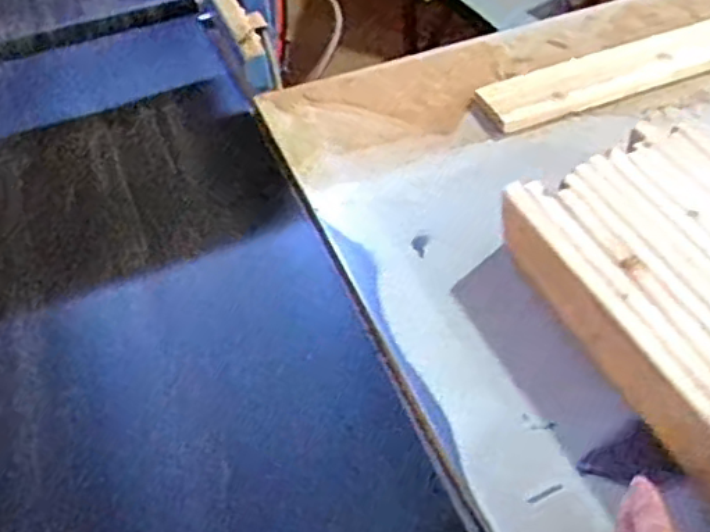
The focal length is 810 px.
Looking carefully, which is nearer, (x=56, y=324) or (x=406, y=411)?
(x=406, y=411)

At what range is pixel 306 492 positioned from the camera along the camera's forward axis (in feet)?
2.297

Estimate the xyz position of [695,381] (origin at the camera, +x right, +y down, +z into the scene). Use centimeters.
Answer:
(27.1, 9.2, 63.1)

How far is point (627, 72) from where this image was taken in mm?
1017

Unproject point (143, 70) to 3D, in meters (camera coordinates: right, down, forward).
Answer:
(-0.284, -0.264, 1.100)

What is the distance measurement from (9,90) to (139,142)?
218 millimetres

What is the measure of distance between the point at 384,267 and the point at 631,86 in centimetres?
42.6

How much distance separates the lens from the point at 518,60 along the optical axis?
1.078m

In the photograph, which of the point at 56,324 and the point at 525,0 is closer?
the point at 56,324

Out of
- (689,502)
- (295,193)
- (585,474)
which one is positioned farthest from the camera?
(295,193)

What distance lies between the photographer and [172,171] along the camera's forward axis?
0.981 m

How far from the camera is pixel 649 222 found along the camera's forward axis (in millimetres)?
742

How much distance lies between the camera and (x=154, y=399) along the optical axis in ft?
2.526

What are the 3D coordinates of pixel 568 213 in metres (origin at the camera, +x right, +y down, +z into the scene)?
(0.202, -0.050, 0.753)

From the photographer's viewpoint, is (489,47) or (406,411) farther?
(489,47)

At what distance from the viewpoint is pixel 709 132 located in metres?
0.962

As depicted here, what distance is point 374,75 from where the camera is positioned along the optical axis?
1.034 m

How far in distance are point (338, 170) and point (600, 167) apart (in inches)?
11.76

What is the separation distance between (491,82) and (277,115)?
27.8 cm

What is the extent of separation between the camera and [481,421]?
27.99 inches

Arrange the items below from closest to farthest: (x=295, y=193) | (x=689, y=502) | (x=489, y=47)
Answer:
1. (x=689, y=502)
2. (x=295, y=193)
3. (x=489, y=47)

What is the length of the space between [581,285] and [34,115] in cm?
76.0

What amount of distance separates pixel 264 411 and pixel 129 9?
2.690ft
